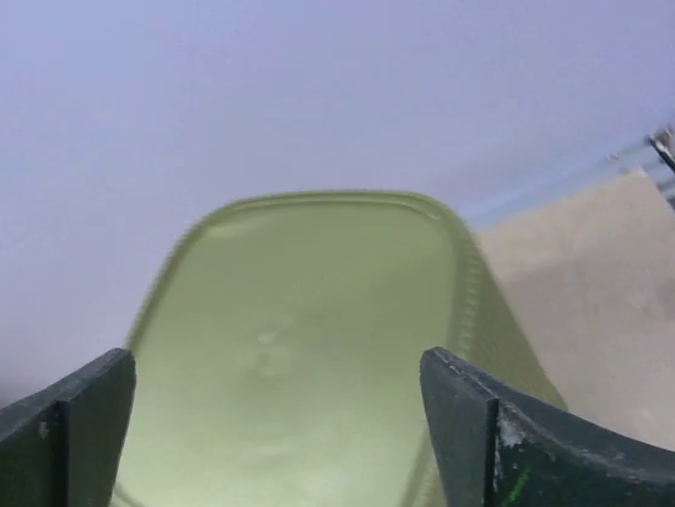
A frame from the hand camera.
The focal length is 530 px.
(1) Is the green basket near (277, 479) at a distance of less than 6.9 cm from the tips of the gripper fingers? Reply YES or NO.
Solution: NO.
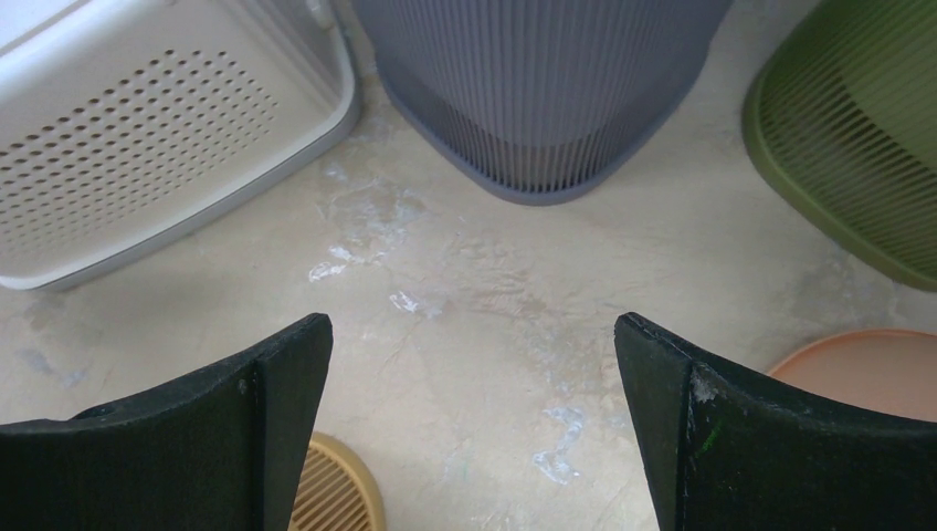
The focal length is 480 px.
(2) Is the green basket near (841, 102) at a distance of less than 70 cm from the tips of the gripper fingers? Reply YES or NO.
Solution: YES.
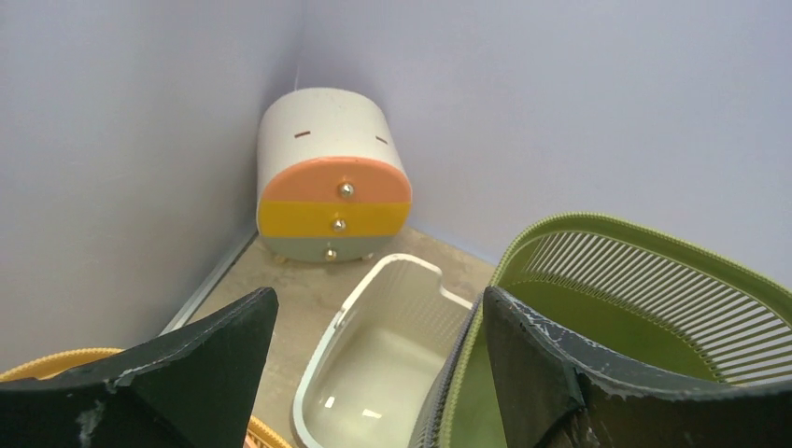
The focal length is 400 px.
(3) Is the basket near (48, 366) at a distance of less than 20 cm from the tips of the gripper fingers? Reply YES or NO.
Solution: NO.
